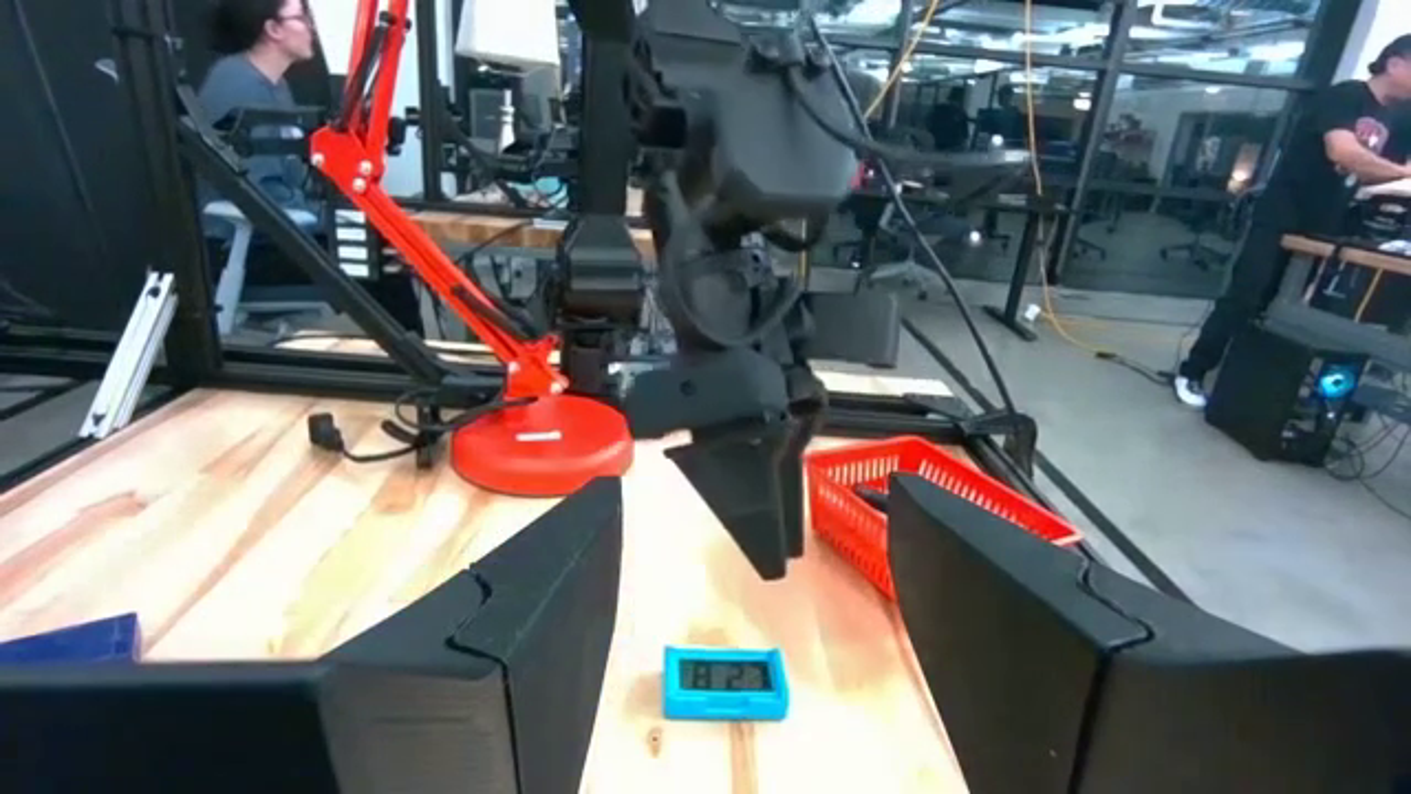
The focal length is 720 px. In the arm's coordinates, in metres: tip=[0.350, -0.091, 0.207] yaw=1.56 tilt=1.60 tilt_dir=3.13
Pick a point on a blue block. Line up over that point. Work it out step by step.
Blue block: pixel (104, 640)
Where the gripper would land: below the image
Offset right in the image ~ -0.281 m
Offset up in the image ~ 0.185 m
Image right, in the arm's axes = (cos(yaw), sin(yaw)) = (cos(1.56), sin(1.56)) = (0.011, 1.000)
Image up, in the arm's axes = (-sin(yaw), cos(yaw)) = (-1.000, 0.011)
Move = offset right * image right + offset up * image up = -0.281 * (0.011, 1.000) + 0.185 * (-1.000, 0.011) = (-0.188, -0.279) m
Target = tip + move = (0.350, -0.091) + (-0.188, -0.279) = (0.162, -0.370) m
Length of the move = sqrt((-0.188)**2 + (-0.279)**2) = 0.336 m
Lined up already (within 0.02 m)? 0.336 >= 0.02, so no
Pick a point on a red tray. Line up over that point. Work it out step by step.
Red tray: pixel (845, 466)
Where the gripper would land: below the image
Offset right in the image ~ 0.105 m
Offset up in the image ~ 0.379 m
Image right, in the arm's axes = (cos(yaw), sin(yaw)) = (cos(1.56), sin(1.56)) = (0.011, 1.000)
Image up, in the arm's axes = (-sin(yaw), cos(yaw)) = (-1.000, 0.011)
Move = offset right * image right + offset up * image up = 0.105 * (0.011, 1.000) + 0.379 * (-1.000, 0.011) = (-0.378, 0.109) m
Target = tip + move = (0.350, -0.091) + (-0.378, 0.109) = (-0.028, 0.018) m
Length of the move = sqrt((-0.378)**2 + 0.109**2) = 0.393 m
Lined up already (within 0.02 m)? 0.393 >= 0.02, so no
